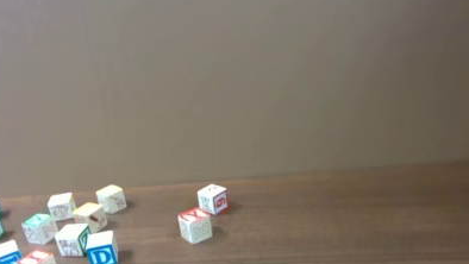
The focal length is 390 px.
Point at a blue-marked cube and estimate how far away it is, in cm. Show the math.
Pixel: (102, 243)
Edge pixels: (87, 253), (117, 247)
Apparent size = √((117 − 87)² + (253 − 247)²) = 31 px
Real size ≈ 3.4 cm
Distance from the camera = focal length × real size ÷ apparent size = 390 × 3.4 ÷ 31 = 42.8 cm
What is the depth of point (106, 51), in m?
0.56
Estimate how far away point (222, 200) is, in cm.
53.0
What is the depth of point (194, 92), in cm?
57.9
